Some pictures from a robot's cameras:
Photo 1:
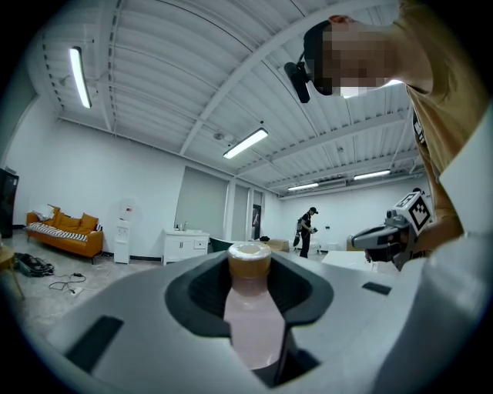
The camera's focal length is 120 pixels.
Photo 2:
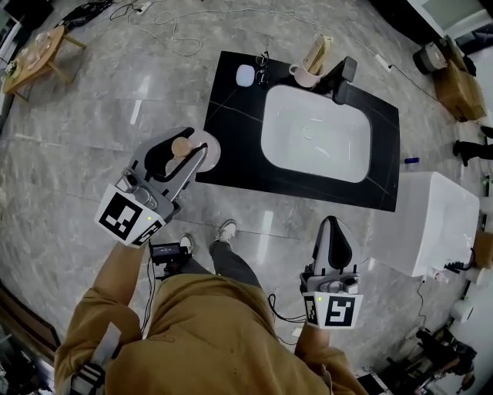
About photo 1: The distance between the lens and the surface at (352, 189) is 11.5 feet.
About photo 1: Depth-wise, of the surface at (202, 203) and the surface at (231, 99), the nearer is the surface at (231, 99).
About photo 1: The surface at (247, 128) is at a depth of 6.7 feet.
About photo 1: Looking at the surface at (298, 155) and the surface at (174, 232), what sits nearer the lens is the surface at (174, 232).
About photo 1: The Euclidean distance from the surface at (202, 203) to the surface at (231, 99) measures 8.6 feet.
